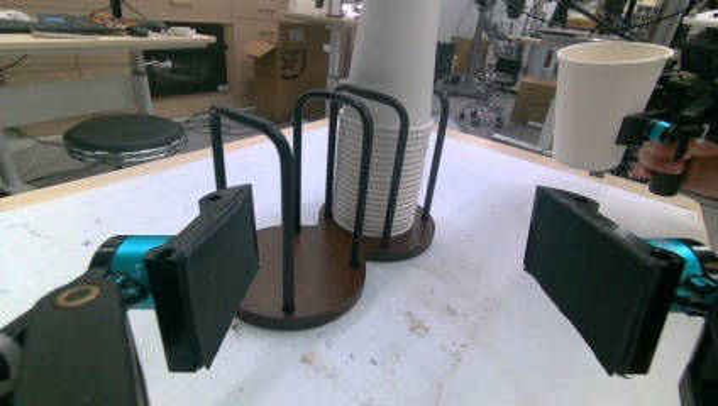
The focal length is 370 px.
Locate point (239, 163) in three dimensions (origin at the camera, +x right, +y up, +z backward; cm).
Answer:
(-15.0, 5.0, -45.9)

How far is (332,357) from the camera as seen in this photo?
0.22 meters

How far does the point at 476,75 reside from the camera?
3.87m

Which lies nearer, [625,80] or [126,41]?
[625,80]

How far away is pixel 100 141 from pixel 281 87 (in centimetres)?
174.3

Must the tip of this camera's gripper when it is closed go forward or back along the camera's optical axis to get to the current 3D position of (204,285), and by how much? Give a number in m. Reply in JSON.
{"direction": "back", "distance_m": 0.040}

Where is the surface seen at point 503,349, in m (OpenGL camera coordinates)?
(0.093, -0.094, -0.236)

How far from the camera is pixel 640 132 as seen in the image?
0.29m

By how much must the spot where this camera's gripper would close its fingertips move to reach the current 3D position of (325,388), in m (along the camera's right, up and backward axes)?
(-0.028, -0.094, -0.087)

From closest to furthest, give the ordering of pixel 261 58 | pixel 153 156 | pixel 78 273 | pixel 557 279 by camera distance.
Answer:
pixel 557 279 → pixel 78 273 → pixel 153 156 → pixel 261 58

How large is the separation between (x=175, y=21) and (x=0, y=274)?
2662mm

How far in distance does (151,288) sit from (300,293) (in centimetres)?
18.4

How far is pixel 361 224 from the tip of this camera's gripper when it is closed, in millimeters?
147

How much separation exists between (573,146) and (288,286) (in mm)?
266

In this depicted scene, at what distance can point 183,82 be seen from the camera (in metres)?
2.60

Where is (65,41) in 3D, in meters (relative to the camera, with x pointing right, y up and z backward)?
(-0.965, 0.531, -1.196)

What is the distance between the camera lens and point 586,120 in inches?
11.76

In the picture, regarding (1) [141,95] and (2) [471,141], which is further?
(1) [141,95]

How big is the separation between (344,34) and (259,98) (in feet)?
2.97

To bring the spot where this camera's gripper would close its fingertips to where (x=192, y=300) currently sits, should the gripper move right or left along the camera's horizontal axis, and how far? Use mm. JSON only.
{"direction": "left", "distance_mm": 41}

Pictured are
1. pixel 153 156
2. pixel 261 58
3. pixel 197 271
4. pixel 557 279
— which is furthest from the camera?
pixel 261 58

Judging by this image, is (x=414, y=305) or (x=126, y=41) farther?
(x=126, y=41)

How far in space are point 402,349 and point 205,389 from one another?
4.48 inches

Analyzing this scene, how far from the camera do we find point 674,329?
26.8 cm

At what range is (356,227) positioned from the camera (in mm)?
261

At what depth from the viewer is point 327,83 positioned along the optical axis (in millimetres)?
2419

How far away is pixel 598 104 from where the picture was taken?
0.29 m
